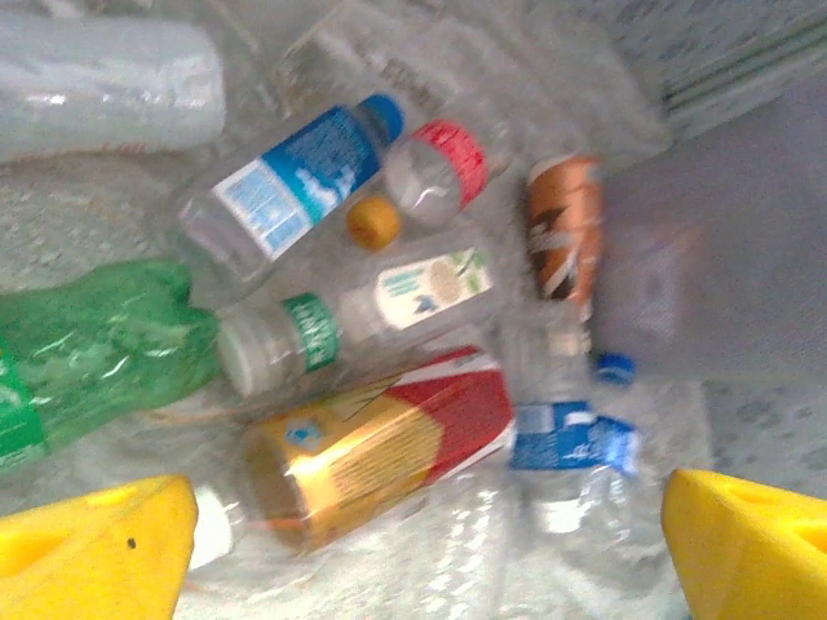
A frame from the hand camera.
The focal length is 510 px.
If the red-and-gold bottle at <388, 446> were picked up and set down right beside the orange-brown bottle at <565, 239>, would it have moved mostly toward the camera or away from the camera? Answer: away from the camera
If the arm picks up objects in order from the right of the image to the left, which does it grab first, the crumpled green bottle at <91, 349> or the orange cap at <375, 222>? Answer: the orange cap
If this image loads line by line from the bottom up, which of the orange-brown bottle at <565, 239> or the red-and-gold bottle at <388, 446> appears on screen first? Answer: the red-and-gold bottle
From the camera's view, if the gripper moved a little rightward, would the space between it and the orange-brown bottle at <565, 239> get larger or smaller? Answer: smaller
If the picture were rotated 90 degrees to the right, would the orange-brown bottle at <565, 239> sit above or below the orange cap at <375, 222>? Answer: below
For someone facing the camera, would it be right to tell them the red-labelled bottle at <439, 162> is on their right compared to the small blue-labelled bottle at <575, 452>? Answer: yes
